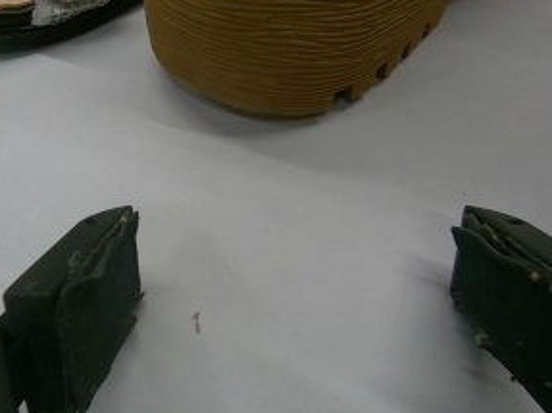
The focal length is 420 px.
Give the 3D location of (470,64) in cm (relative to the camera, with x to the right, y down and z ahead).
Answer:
(7.4, -5.4, 16.2)

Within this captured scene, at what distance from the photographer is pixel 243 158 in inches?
5.13

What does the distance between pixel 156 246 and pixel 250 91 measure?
54mm

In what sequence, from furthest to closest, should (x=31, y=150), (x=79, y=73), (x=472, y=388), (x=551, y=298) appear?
(x=79, y=73) > (x=31, y=150) > (x=472, y=388) > (x=551, y=298)

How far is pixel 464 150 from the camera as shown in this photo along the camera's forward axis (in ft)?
0.443

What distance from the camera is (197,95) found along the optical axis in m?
0.147

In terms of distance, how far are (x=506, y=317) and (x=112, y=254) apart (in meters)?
0.070

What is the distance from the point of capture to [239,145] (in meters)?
0.134

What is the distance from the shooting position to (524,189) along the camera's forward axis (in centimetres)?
12.7

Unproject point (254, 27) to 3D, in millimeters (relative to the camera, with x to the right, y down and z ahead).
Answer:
(-6, -48, 111)

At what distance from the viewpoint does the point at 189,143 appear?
0.134 meters

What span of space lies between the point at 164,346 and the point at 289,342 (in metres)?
0.029

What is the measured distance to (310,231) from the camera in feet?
0.380

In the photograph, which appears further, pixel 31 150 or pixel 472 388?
pixel 31 150

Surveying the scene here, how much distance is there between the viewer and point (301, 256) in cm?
11.1

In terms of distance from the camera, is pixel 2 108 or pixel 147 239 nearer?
pixel 147 239

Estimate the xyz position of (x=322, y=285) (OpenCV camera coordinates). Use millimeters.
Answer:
(12, 20, 106)

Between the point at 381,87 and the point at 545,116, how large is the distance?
5.6 cm

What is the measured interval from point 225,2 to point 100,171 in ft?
0.201

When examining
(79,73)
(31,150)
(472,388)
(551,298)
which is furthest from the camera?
(79,73)

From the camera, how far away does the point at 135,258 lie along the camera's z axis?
3.36 inches

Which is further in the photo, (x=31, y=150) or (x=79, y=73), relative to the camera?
(x=79, y=73)
